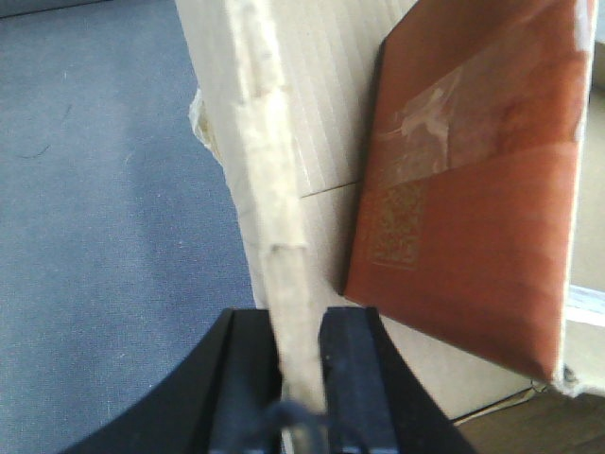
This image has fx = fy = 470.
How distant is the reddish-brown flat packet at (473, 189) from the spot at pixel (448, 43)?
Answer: 0.073 metres.
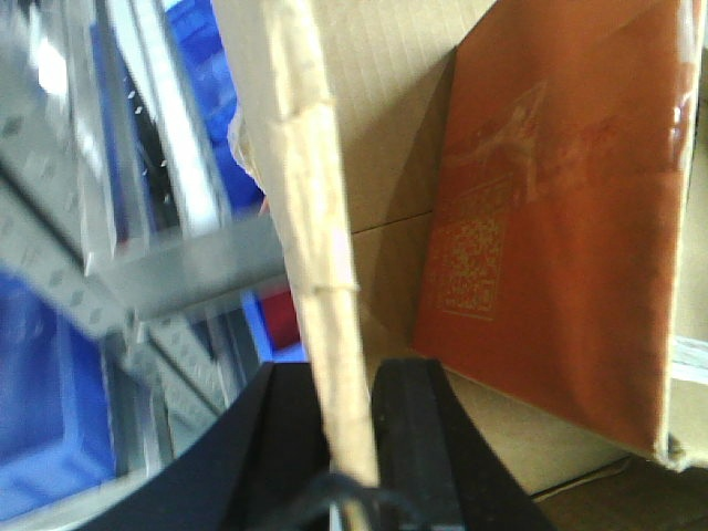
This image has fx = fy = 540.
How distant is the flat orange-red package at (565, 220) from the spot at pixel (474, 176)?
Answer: 0.080 metres.
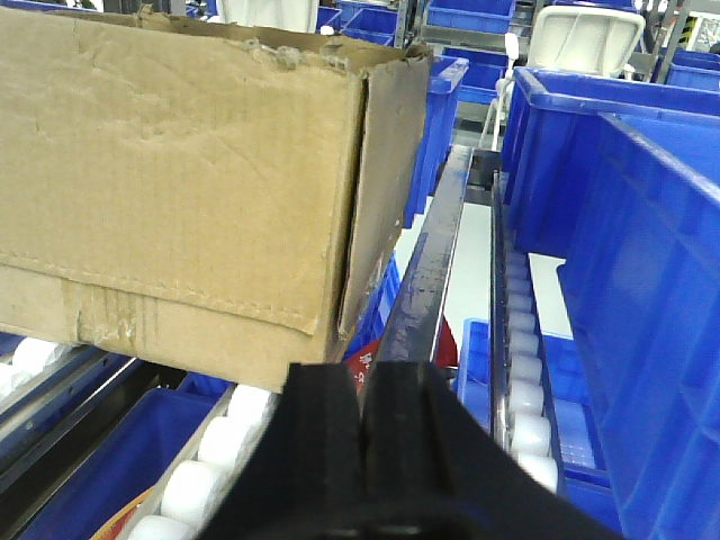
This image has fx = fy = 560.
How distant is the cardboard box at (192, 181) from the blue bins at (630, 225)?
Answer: 0.281 metres.
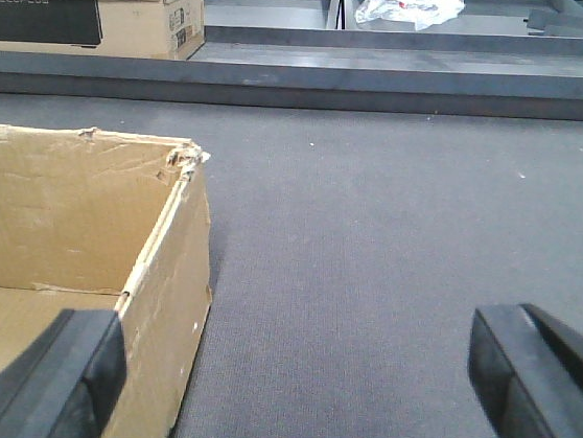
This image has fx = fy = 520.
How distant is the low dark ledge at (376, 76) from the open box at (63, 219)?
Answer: 0.594 metres.
